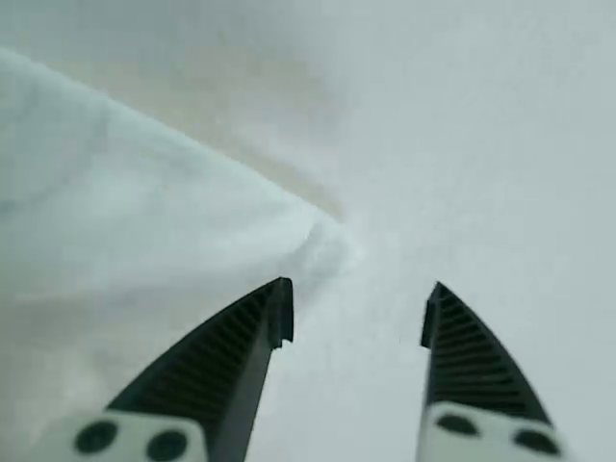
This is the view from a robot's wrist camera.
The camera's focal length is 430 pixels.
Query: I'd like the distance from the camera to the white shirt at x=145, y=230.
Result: 18.1 cm.
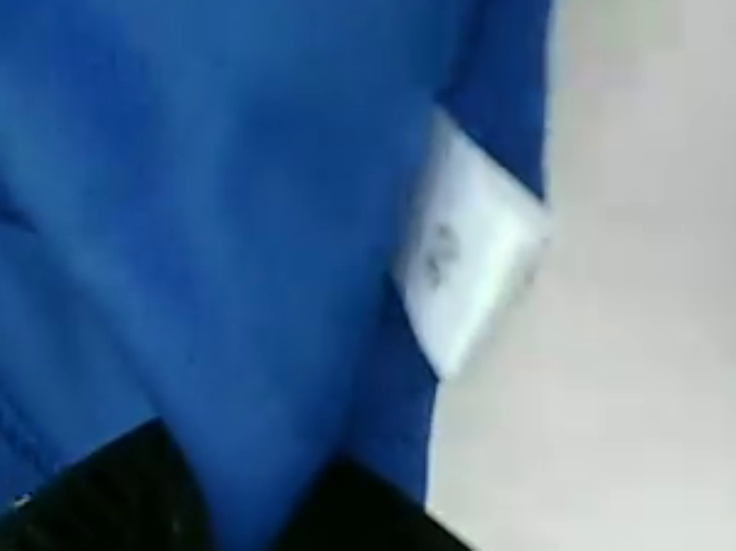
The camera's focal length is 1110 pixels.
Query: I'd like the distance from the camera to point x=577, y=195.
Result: 18.6 cm.
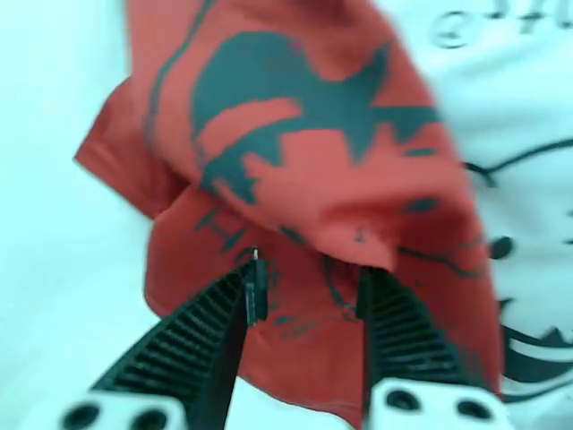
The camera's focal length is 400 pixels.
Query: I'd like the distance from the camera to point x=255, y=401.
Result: 23.2 cm.
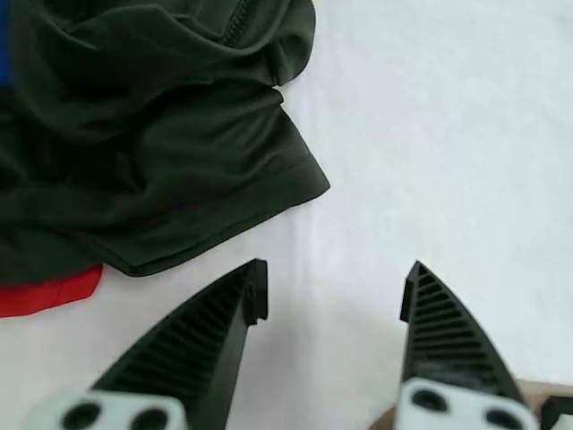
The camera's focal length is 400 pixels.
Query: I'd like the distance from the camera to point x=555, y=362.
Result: 18.2 cm.
